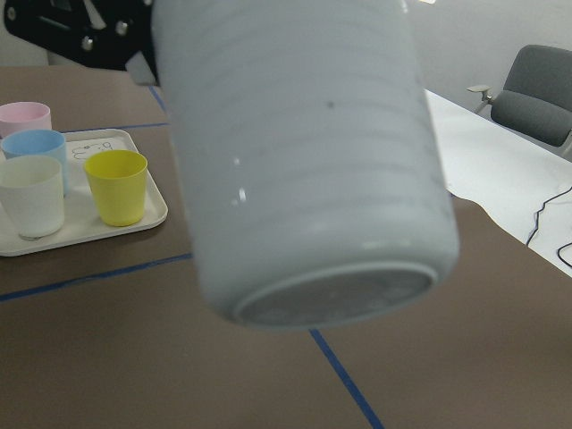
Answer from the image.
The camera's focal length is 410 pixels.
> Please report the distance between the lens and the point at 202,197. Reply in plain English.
Along the camera's viewing axis, the point at 202,197 is 10.6 cm out.
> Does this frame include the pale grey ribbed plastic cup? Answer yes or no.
Yes
